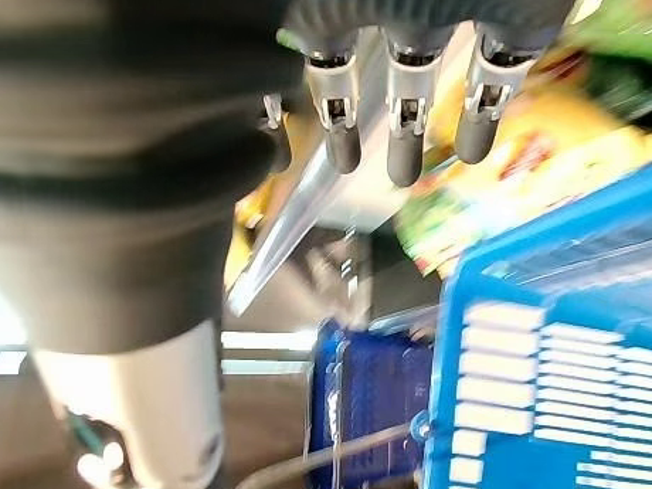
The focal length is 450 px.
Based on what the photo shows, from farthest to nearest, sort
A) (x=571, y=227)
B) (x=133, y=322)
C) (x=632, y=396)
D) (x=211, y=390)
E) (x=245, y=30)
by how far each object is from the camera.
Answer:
1. (x=632, y=396)
2. (x=571, y=227)
3. (x=211, y=390)
4. (x=133, y=322)
5. (x=245, y=30)

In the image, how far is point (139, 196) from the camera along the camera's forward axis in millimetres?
61

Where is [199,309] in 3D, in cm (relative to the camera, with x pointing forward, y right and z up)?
(8.6, -2.4, -1.3)

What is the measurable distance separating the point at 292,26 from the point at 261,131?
0.017 m

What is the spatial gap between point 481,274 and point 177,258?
255 millimetres

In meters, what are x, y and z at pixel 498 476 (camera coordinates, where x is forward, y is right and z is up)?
(0.288, 0.115, -0.155)

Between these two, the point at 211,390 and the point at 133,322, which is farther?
the point at 211,390

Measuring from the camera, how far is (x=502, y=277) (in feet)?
0.958

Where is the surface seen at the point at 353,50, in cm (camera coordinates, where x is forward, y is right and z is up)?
(13.9, 0.8, 5.9)

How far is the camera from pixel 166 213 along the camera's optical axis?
2.51 inches

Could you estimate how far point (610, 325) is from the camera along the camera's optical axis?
0.309 metres

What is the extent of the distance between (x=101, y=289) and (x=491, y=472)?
298 millimetres

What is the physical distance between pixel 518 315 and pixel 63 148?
0.299 metres

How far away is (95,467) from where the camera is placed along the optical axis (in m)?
0.104

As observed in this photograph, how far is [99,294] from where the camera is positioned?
0.071m

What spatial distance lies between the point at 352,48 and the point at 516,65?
0.047 metres

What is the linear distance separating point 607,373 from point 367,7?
33.3 cm

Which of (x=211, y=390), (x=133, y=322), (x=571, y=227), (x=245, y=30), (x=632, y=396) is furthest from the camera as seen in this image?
(x=632, y=396)

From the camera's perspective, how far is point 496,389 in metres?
0.294

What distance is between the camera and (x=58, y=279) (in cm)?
6.9

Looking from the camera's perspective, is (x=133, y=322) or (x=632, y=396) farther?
(x=632, y=396)

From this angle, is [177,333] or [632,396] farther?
[632,396]

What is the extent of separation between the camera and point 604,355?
12.18 inches
